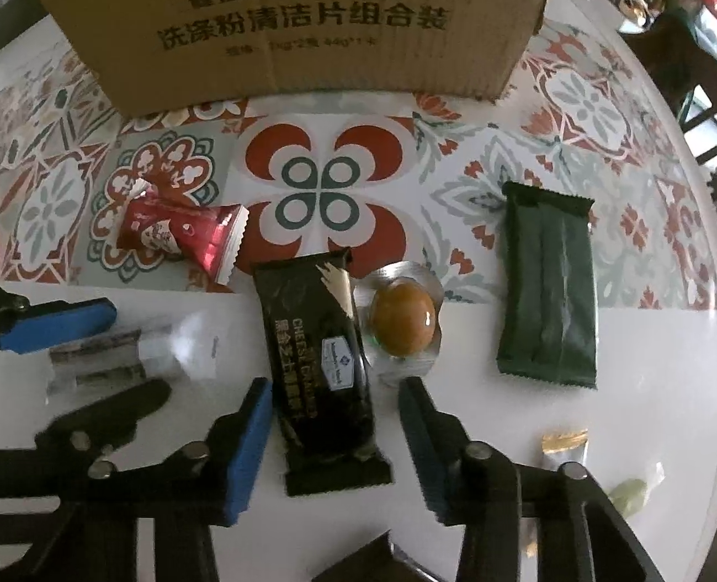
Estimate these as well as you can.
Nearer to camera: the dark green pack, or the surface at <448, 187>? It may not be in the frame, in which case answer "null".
I'd say the dark green pack.
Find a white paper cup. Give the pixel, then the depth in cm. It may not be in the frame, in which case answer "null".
null
